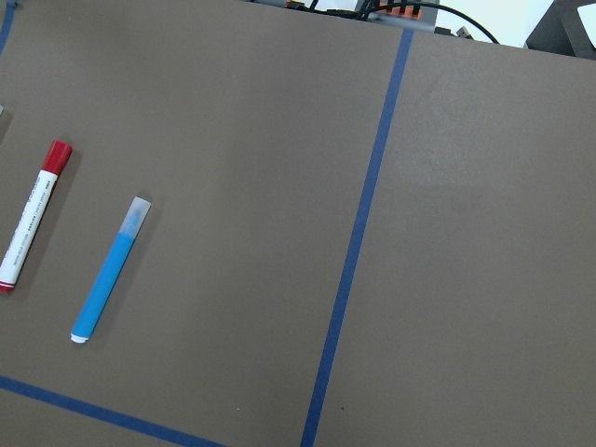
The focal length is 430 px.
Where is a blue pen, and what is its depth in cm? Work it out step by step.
Position in the image: (98, 297)
Edges: (77, 342), (143, 199)
Size in the image = sqrt((143 - 77)^2 + (342 - 199)^2) = 157 px
Real size ≈ 13.3 cm
Distance from the camera = focal length * real size / size in the image = 430 * 13.3 / 157 = 36.4 cm
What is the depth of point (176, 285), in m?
0.377
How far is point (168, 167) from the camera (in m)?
0.400
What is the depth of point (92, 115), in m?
0.417
